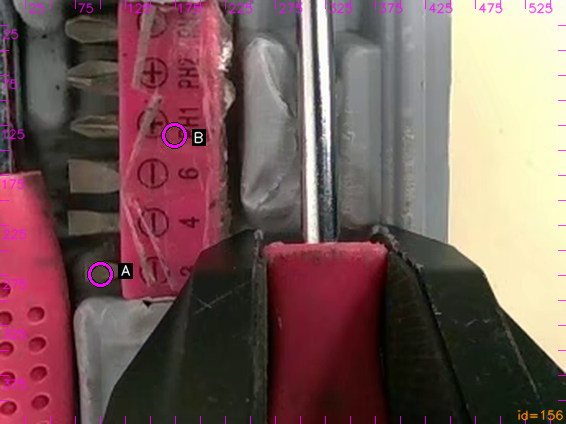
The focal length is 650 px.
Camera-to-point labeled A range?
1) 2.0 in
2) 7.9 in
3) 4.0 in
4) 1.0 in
3
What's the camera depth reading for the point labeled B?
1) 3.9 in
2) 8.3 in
1
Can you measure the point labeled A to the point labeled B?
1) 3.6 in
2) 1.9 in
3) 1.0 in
3
